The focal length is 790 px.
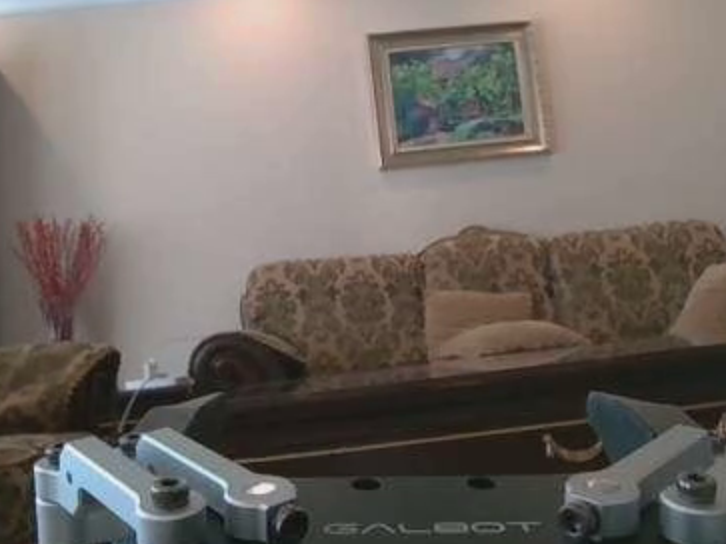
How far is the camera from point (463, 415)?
1.412m

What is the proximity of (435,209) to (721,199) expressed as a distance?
52.61 inches

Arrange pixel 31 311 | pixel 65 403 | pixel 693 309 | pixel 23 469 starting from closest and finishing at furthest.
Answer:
pixel 23 469
pixel 65 403
pixel 693 309
pixel 31 311

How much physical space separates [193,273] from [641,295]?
1.937m

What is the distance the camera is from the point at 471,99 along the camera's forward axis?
12.032 ft

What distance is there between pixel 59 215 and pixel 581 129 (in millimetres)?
2446

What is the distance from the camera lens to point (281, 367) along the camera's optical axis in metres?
2.645

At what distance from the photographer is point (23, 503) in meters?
1.366

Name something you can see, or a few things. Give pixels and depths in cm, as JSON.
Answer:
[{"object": "table", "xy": [563, 409], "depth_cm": 142.0}]

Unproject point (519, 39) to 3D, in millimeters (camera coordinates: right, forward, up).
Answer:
(742, 3692, 1111)

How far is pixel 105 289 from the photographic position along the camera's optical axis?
3.546 m

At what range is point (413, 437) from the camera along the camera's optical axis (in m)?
1.409

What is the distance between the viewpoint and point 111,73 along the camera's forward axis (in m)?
3.656

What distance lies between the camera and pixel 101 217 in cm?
358.3

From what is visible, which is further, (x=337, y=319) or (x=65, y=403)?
(x=337, y=319)

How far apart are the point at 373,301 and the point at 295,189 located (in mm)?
710

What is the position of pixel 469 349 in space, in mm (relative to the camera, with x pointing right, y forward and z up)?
(352, 2641, -254)

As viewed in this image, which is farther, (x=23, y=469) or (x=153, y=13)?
(x=153, y=13)
